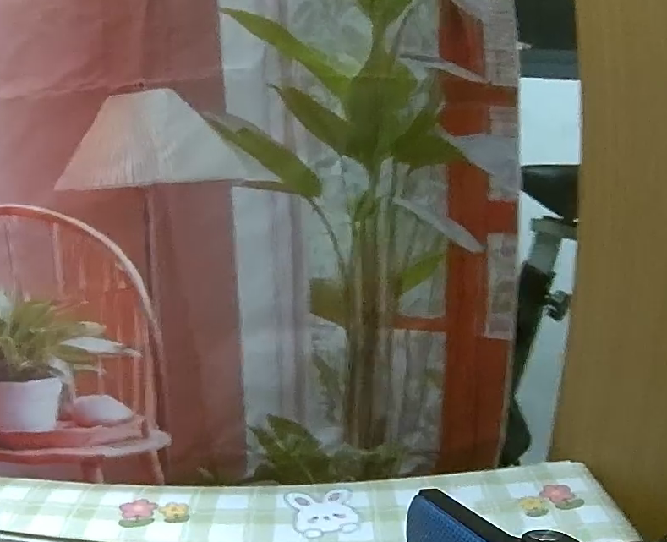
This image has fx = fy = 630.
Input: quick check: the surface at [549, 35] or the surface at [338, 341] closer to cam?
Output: The surface at [338, 341]
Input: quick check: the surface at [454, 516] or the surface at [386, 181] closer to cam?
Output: The surface at [454, 516]
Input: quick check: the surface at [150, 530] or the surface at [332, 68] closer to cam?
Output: The surface at [150, 530]
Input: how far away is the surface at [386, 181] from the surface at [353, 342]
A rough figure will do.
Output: 22 cm
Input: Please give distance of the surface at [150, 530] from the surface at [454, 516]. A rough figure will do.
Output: 56 cm
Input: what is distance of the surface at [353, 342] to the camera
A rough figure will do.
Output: 85 cm
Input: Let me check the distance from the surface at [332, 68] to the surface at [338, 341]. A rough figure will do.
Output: 36 cm
